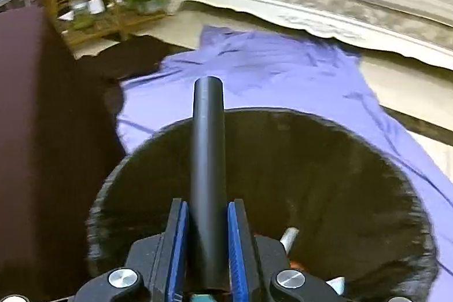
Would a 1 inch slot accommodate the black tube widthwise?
yes
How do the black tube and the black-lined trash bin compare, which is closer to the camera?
the black tube
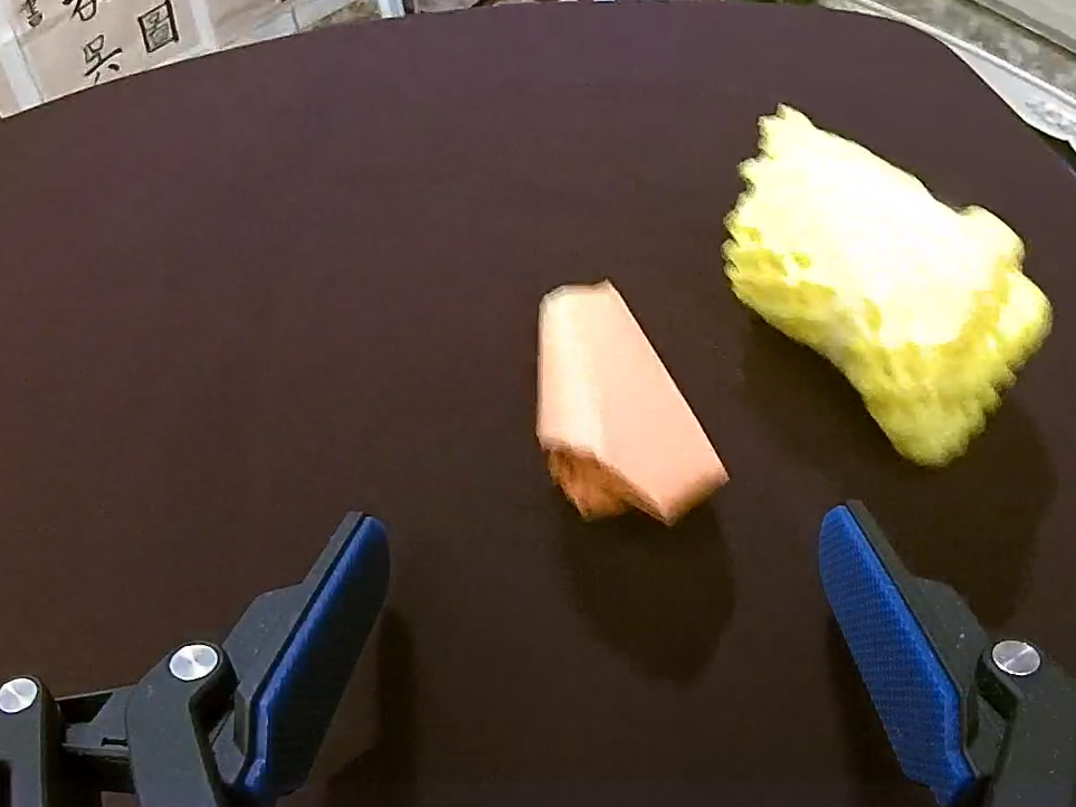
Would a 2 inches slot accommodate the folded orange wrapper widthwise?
yes
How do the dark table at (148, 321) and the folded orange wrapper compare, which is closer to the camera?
the folded orange wrapper
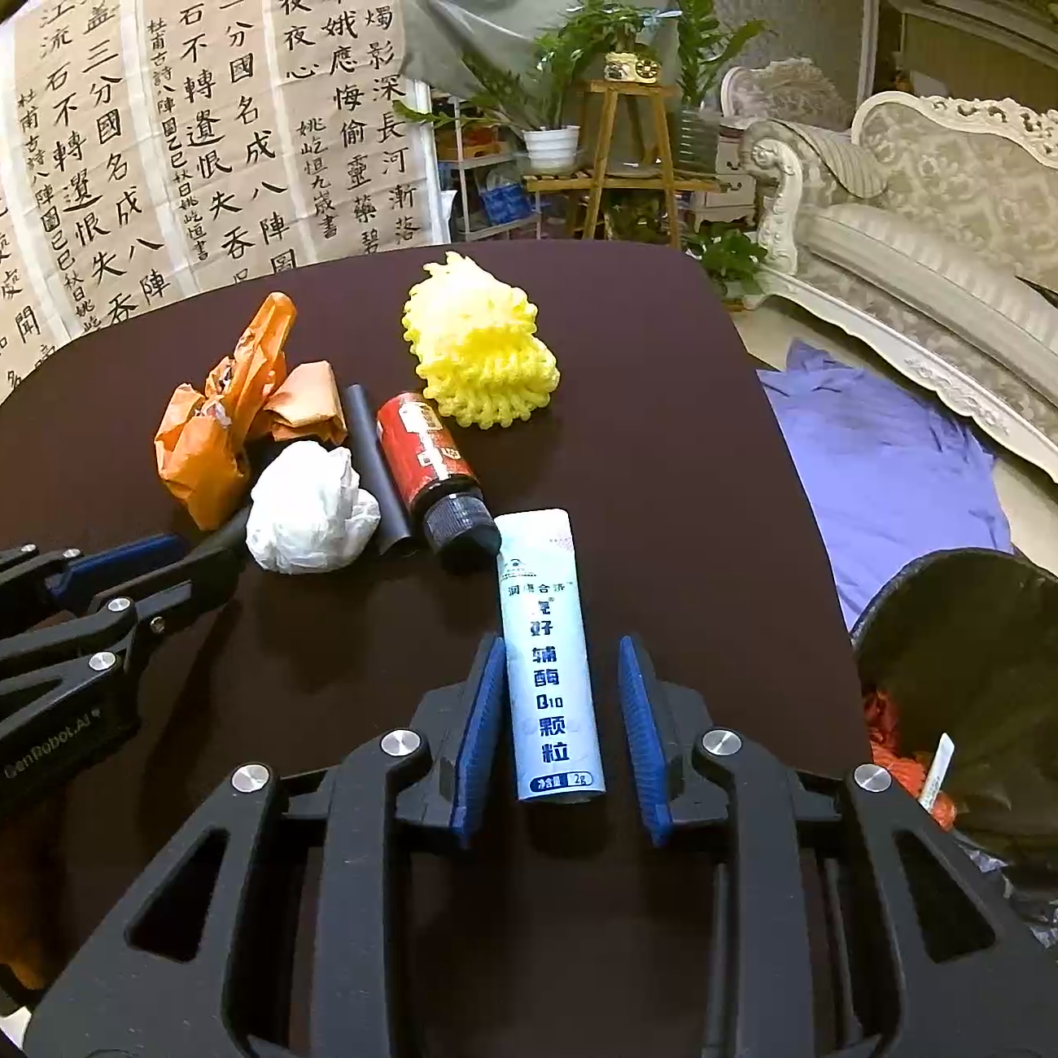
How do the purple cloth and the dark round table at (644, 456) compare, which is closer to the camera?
the dark round table
